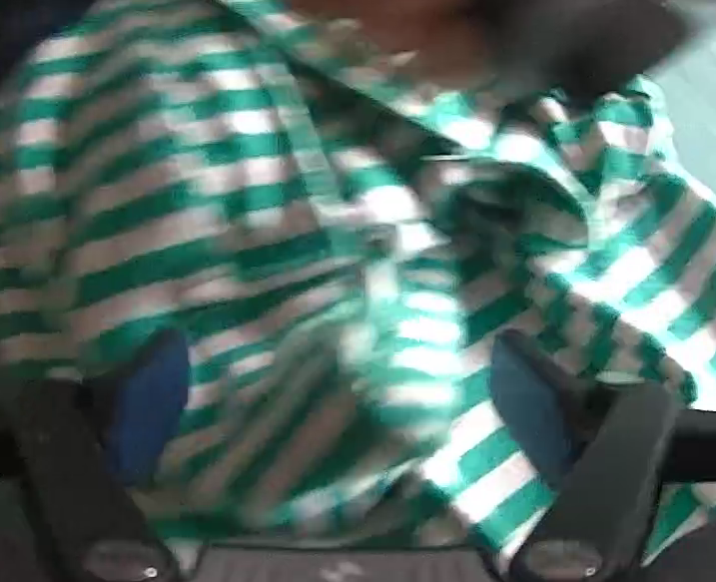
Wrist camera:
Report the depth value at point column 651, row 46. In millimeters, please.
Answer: About 165 millimeters
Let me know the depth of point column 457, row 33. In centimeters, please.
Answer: About 16.5 centimeters
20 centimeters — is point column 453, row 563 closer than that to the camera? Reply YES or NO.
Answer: YES
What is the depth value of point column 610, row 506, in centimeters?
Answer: About 7.3 centimeters
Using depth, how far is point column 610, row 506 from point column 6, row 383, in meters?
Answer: About 0.201 meters
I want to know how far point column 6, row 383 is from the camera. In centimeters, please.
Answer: About 21.8 centimeters
